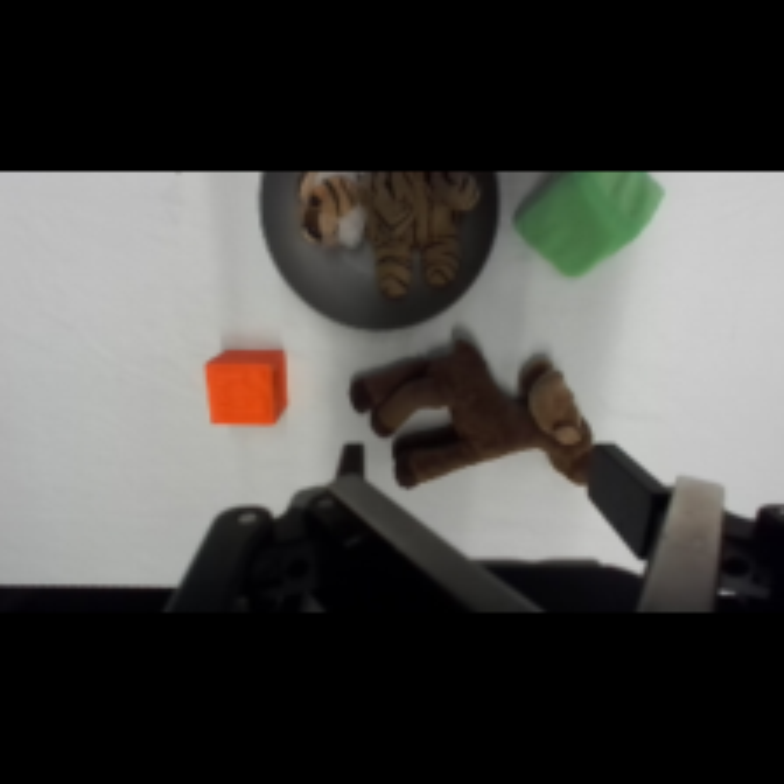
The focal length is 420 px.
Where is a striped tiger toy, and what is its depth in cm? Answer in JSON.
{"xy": [404, 215], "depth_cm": 28.9}
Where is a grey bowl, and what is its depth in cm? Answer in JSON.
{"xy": [341, 285], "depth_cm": 35.8}
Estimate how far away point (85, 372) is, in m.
0.40
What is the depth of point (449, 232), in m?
0.34
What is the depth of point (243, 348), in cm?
39.6
